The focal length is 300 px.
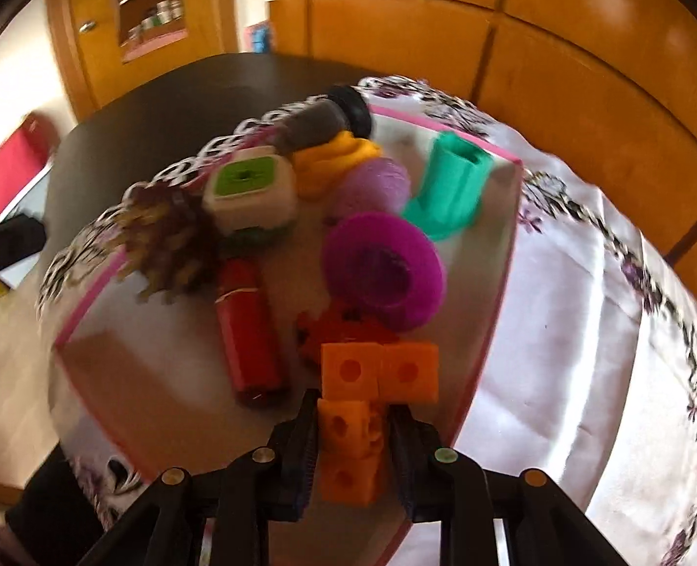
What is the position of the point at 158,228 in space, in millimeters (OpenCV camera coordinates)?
(-87, -28, 118)

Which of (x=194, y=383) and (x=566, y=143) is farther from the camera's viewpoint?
(x=566, y=143)

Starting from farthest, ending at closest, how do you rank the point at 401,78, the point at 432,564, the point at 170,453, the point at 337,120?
the point at 401,78, the point at 337,120, the point at 170,453, the point at 432,564

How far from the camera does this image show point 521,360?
14.2 centimetres

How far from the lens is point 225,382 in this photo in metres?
0.13

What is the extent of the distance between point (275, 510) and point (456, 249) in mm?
166

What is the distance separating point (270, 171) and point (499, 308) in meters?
0.13

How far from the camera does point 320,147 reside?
7.60 inches

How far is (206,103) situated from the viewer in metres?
0.35

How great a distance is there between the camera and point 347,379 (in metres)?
0.10

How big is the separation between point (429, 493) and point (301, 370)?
0.273 ft

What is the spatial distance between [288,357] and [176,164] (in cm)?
23.5

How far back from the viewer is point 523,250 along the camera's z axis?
18.7 centimetres

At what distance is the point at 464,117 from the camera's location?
1.006 ft

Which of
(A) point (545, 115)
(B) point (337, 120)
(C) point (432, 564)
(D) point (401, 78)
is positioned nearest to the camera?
(C) point (432, 564)

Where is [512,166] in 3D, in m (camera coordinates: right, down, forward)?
(0.133, -0.100, 0.209)

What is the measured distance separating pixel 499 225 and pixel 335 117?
13.8 centimetres

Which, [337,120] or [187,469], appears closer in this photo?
[187,469]

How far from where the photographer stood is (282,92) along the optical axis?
13.63 inches

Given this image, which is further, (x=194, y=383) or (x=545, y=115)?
(x=545, y=115)

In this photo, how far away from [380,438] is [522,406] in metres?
0.09

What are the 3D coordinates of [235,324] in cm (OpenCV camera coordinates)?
(-4.8, 1.7, 12.0)

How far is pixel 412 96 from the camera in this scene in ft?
1.08
